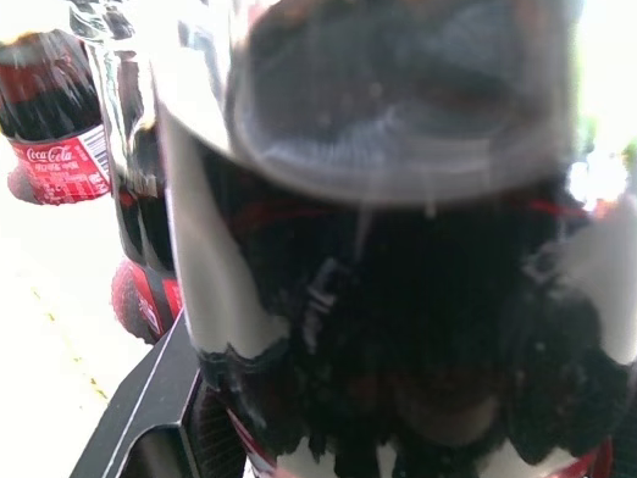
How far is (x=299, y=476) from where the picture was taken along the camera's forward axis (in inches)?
2.33

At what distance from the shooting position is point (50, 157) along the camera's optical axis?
19.5 centimetres

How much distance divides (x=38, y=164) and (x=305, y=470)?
0.612ft

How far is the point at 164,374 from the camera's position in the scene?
0.218ft

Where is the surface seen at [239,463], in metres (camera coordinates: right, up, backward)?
(-0.012, -0.034, -0.071)

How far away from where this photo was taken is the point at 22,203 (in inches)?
8.07

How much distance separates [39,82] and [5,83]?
0.50 inches

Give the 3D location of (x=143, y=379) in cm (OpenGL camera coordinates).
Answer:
(-2.4, -1.9, -6.6)

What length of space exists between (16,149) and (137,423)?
17.9cm

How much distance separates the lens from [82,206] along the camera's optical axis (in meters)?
0.200

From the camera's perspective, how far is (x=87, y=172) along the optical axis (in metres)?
0.200

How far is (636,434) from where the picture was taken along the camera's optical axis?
0.205 ft

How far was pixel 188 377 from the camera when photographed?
0.214 feet

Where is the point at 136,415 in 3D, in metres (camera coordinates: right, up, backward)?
(-0.023, -0.022, -0.061)

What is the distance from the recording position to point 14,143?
0.195 metres

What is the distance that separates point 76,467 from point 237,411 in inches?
0.78
